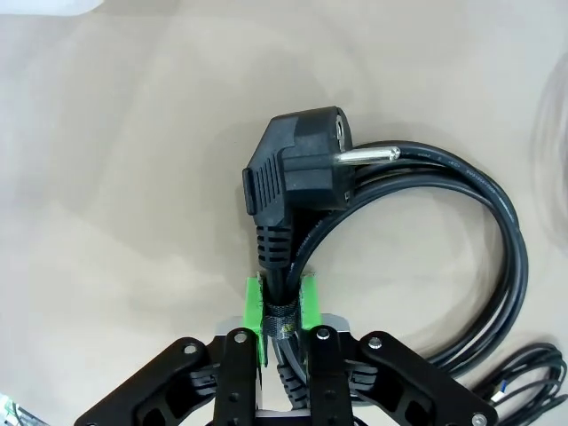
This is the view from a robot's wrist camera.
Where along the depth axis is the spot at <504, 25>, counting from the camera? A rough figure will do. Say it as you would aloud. Four inches
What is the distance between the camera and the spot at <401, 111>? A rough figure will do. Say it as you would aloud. Five inches
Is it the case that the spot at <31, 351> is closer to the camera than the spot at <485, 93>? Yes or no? No
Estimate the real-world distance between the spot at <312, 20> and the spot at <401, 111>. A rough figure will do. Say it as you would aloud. Two inches
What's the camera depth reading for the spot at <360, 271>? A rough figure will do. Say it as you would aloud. Six inches
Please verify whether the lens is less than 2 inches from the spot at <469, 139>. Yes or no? No
